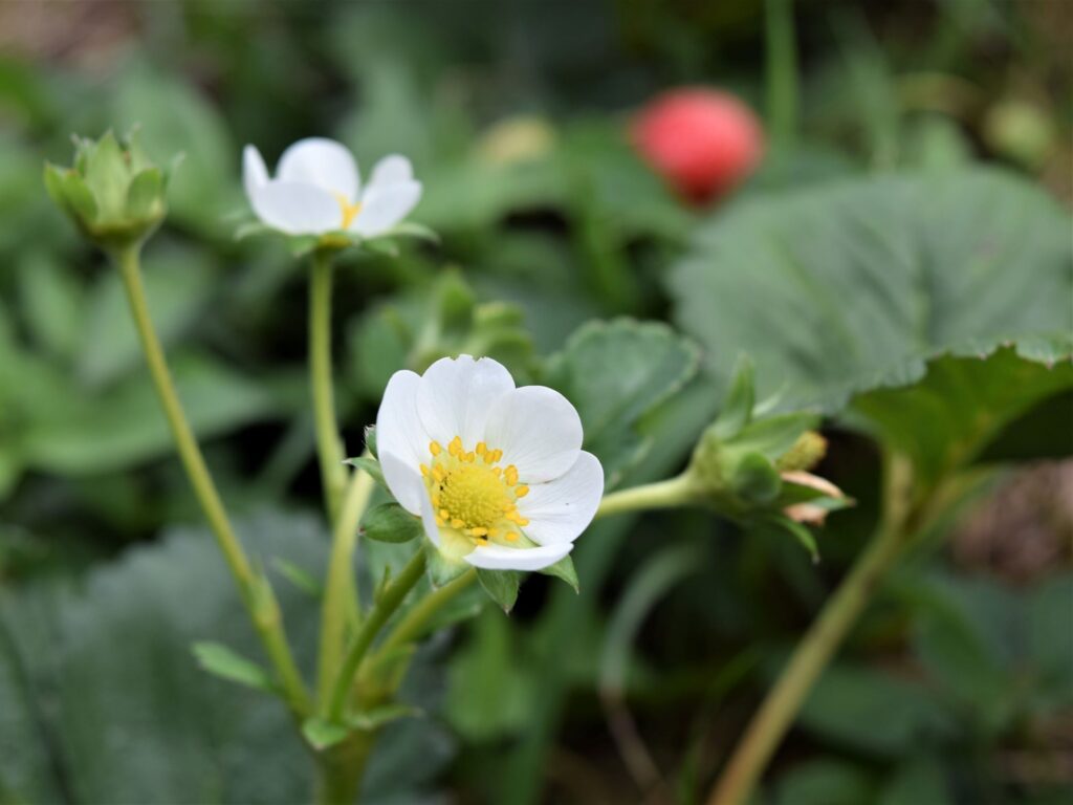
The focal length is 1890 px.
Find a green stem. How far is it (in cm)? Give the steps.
Position in the image: (207, 488)
Endpoints: (114, 254), (301, 711)
Size in the image = √((301 − 114)² + (711 − 254)²) = 494 px
Physical size ≈ 5.7 cm
Distance = focal length × physical size ÷ size in the image = 1890 × 5.7 ÷ 494 = 21.8 cm
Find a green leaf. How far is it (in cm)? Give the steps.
Position in the image: (621, 386)
Endpoints: (609, 486), (640, 323)
Size in the image = √((640 − 609)² + (486 − 323)²) = 166 px
Physical size ≈ 2.0 cm
Distance = focal length × physical size ÷ size in the image = 1890 × 2.0 ÷ 166 = 22.8 cm
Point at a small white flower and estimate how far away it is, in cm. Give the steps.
Position in the image: (488, 462)
Endpoints: (388, 384), (576, 536)
Size in the image = √((576 − 388)² + (536 − 384)²) = 242 px
Physical size ≈ 2.5 cm
Distance = focal length × physical size ÷ size in the image = 1890 × 2.5 ÷ 242 = 19.5 cm
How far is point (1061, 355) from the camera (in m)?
0.218
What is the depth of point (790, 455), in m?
0.207
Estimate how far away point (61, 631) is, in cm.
26.1
